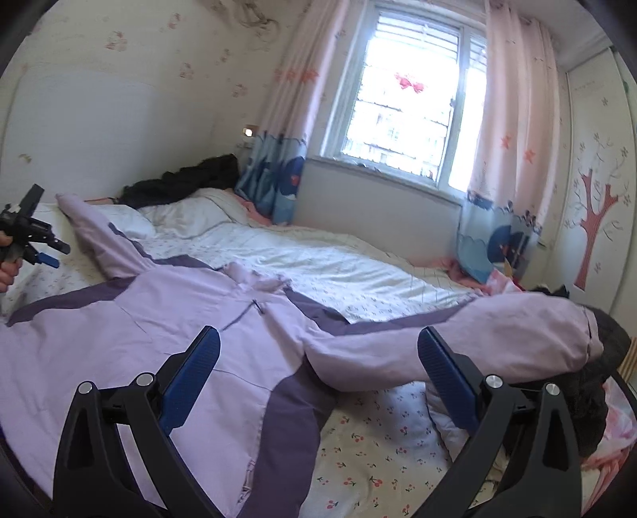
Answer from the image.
<question>Locate a white quilt and estimate the distance from the camera (cm).</question>
<answer>(339, 263), 94 cm</answer>
<question>Which sits in front relative to the camera, the point at (450, 215) or the point at (452, 441)?</question>
<answer>The point at (452, 441)</answer>
<question>Locate any jacket with one point.</question>
<answer>(159, 319)</answer>
